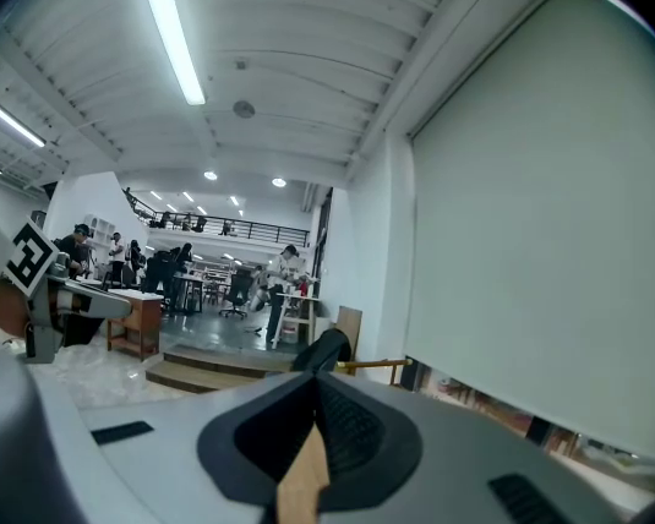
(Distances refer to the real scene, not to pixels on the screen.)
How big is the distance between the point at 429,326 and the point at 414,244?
58.7 cm

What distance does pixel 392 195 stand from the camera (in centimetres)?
133.1

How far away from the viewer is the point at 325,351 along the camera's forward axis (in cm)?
107.0

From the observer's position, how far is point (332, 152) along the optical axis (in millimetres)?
2282

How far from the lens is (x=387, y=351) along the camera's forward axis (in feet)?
3.684

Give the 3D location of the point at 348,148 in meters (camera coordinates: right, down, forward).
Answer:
(0.269, -1.440, 2.186)

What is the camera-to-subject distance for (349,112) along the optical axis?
1.649m

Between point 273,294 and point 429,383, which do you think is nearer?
point 429,383

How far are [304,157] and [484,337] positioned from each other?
2704 millimetres

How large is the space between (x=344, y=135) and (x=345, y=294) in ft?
6.035

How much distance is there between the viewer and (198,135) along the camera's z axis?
1746mm

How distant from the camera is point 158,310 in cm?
175.0

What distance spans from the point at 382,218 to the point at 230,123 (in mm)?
2065

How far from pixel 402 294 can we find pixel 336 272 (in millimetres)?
1392

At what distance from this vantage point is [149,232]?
378.0 cm

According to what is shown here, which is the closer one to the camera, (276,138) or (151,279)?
(276,138)

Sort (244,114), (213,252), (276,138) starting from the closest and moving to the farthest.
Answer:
(244,114) → (276,138) → (213,252)

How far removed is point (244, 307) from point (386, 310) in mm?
3661

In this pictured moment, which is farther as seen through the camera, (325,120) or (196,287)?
(196,287)

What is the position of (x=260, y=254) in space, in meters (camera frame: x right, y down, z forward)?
(-1.578, -0.203, 4.194)

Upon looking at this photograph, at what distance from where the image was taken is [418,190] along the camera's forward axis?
1.328 metres

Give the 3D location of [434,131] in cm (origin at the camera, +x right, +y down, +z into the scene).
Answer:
(80.5, -100.2, 116.8)

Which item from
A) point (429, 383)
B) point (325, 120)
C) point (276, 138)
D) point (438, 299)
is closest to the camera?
point (438, 299)
